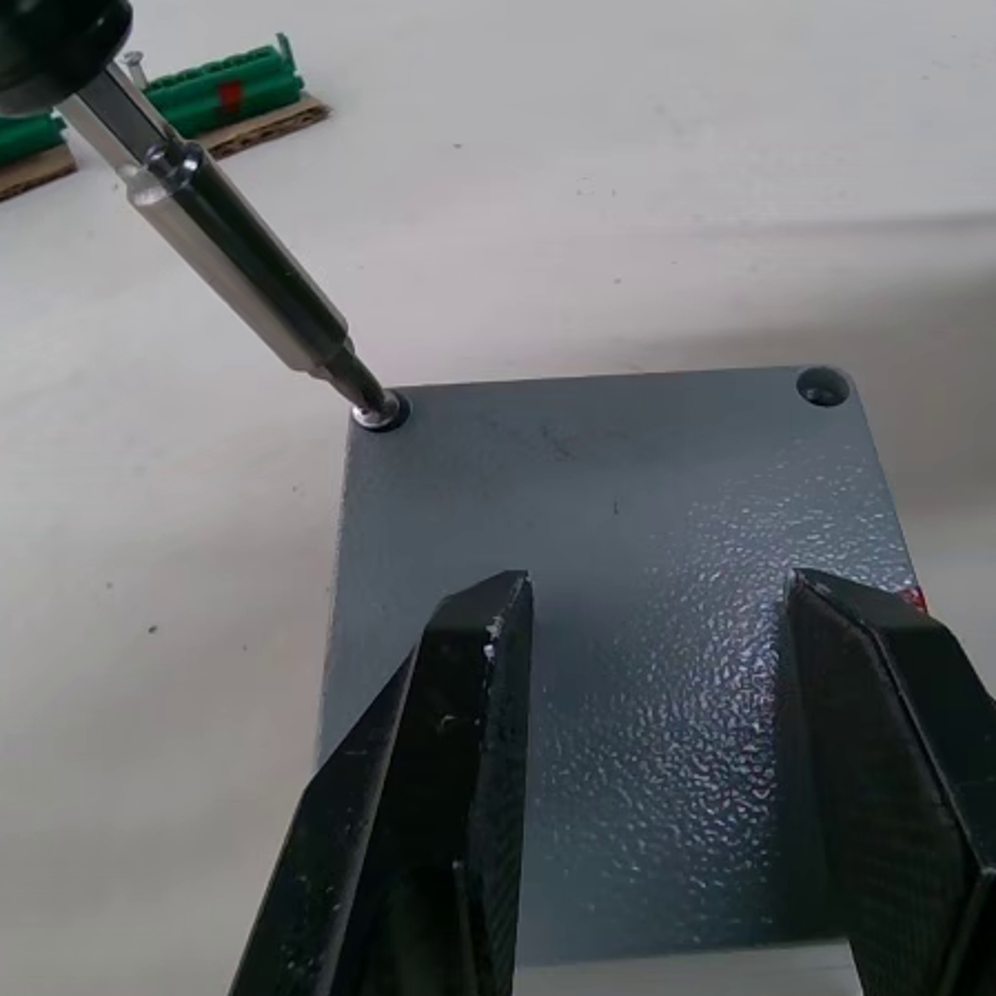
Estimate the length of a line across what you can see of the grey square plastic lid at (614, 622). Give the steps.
True size ≈ 7.2 cm
Edges: (601, 377), (632, 957)
Size in pixels = √((632 - 601)² + (957 - 377)²) = 581 px
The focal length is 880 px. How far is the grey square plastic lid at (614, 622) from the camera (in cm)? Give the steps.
Depth = focal length × true size / size in pixels = 880 × 7.2 / 581 = 10.9 cm
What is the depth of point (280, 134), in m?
0.250
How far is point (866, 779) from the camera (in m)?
0.073
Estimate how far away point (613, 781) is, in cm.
9.4
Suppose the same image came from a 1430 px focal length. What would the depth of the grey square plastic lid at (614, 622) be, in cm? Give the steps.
Depth = focal length × true size / size in pixels = 1430 × 7.2 / 581 = 17.7 cm
